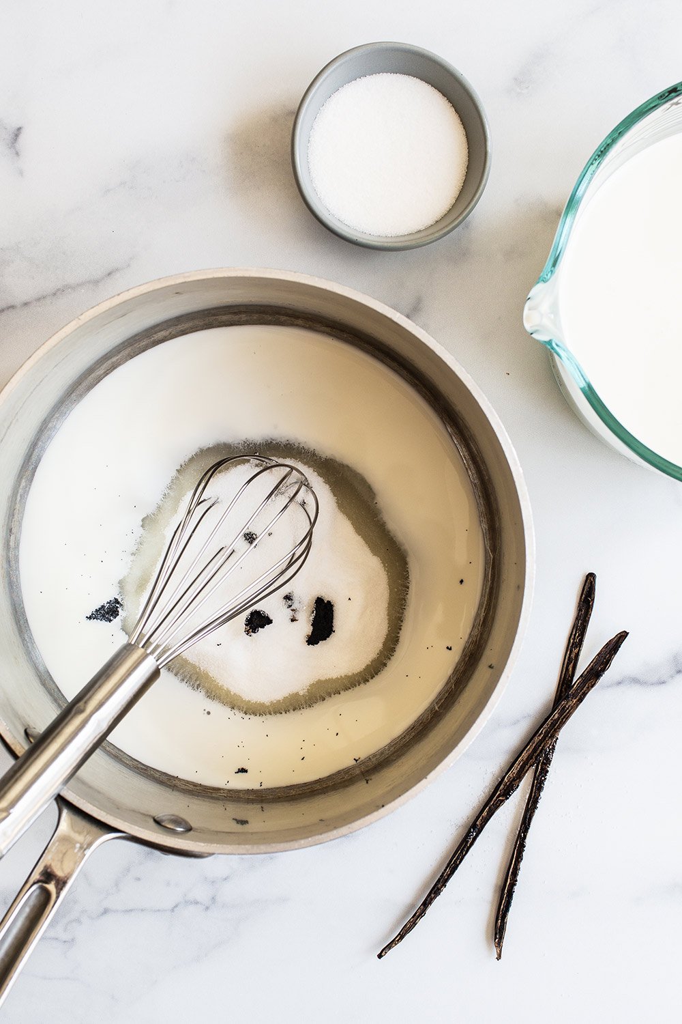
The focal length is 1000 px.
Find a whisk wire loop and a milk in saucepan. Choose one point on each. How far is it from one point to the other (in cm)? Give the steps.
Whisk wire loop: at (222, 562), depth ≈ 38.4 cm
Milk in saucepan: at (322, 432), depth ≈ 38.6 cm
Gap across the image ≈ 6.3 cm
Depth gap = 38.6 - 38.4 = 0.2 cm
Distance = √(gap across the image² + depth gap²) = √(6.3² + 0.2²) = 6.3 cm
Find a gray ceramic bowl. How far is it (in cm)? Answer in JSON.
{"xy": [397, 65], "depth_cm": 37.5}
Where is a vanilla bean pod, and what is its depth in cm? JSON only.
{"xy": [544, 760], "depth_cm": 39.0}
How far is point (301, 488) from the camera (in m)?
0.391
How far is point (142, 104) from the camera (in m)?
0.388
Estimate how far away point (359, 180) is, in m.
0.376
